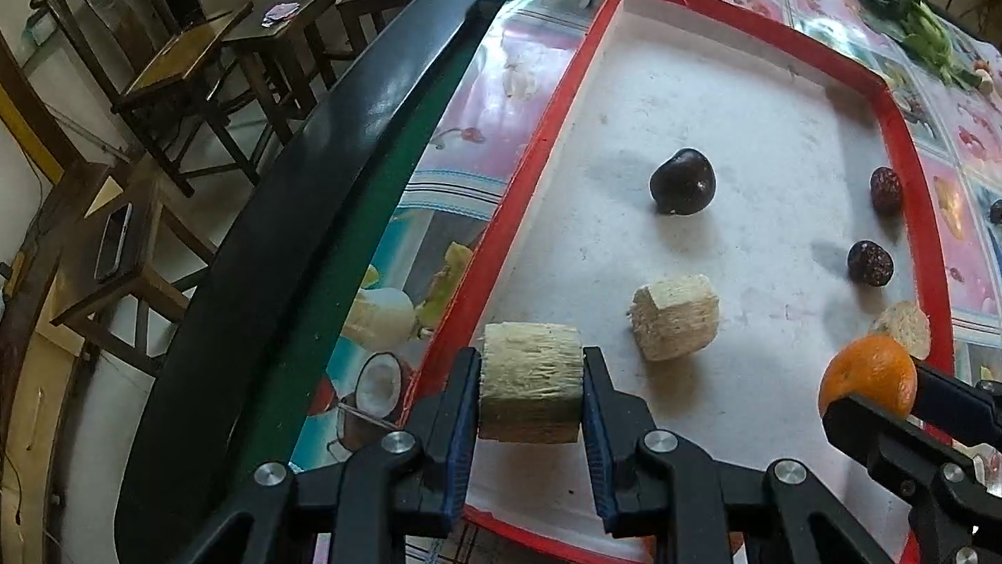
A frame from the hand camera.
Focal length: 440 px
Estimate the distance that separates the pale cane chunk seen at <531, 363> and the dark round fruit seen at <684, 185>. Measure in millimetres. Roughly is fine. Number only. 103
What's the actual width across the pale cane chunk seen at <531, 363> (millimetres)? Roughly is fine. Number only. 25
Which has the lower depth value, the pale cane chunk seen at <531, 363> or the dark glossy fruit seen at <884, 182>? pale cane chunk
